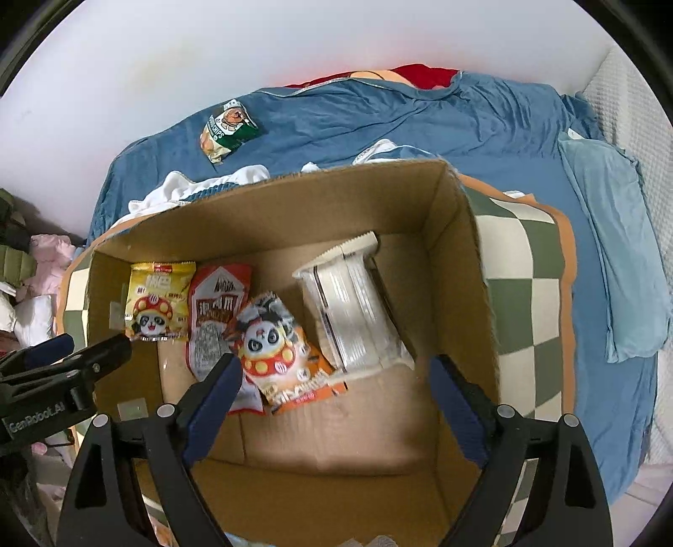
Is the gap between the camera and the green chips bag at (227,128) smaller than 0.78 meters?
Yes.
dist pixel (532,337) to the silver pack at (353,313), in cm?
Approximately 20.6 centimeters.
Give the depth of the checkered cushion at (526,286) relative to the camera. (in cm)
Approximately 22.4 centimeters.
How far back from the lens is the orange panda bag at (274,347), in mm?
Approximately 211 millimeters.
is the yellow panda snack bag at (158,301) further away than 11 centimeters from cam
Yes.
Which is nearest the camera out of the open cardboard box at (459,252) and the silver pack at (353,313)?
The open cardboard box.
